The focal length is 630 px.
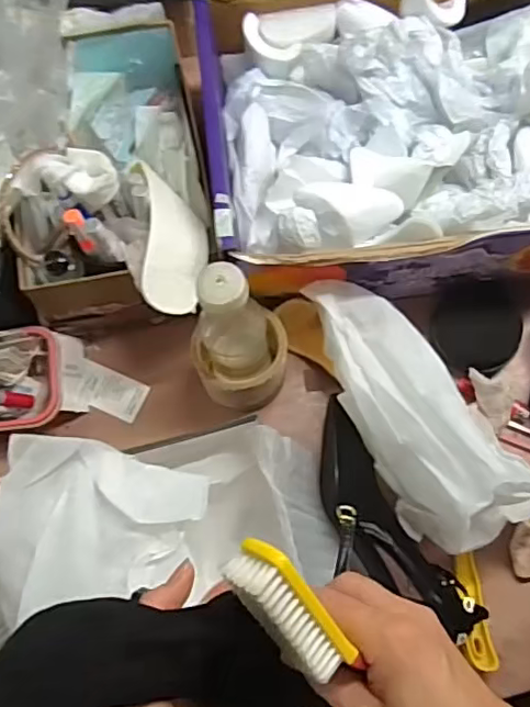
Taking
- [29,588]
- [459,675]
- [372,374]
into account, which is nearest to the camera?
[459,675]

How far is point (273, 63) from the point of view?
66.5 centimetres

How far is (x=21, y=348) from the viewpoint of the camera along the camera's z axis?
2.039ft

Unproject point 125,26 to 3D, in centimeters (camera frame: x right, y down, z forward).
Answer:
(-14.9, -35.2, 68.7)

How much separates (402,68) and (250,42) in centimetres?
16.0

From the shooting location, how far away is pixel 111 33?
0.693 metres

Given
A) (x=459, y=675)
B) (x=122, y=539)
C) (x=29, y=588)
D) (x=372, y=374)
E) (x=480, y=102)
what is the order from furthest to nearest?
(x=480, y=102) > (x=372, y=374) > (x=122, y=539) > (x=29, y=588) > (x=459, y=675)

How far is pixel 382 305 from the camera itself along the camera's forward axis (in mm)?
583

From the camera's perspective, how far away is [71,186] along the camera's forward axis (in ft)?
1.838

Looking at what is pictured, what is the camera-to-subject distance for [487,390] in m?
0.609

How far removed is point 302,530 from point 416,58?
0.477 m

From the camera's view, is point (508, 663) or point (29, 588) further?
point (508, 663)

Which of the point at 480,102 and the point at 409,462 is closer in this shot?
the point at 409,462

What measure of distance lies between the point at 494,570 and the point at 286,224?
1.230 ft

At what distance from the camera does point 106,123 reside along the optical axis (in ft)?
2.377

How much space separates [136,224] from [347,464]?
11.64 inches

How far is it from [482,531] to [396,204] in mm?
303

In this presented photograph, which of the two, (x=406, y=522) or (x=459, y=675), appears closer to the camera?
(x=459, y=675)

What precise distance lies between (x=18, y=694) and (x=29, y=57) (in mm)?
571

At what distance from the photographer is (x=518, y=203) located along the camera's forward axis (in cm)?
60.3

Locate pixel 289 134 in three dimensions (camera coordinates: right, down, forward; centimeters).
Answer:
(2.6, -22.6, 65.0)

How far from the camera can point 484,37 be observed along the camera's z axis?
678mm

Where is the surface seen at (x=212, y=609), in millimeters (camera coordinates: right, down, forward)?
(-28, 139, 350)
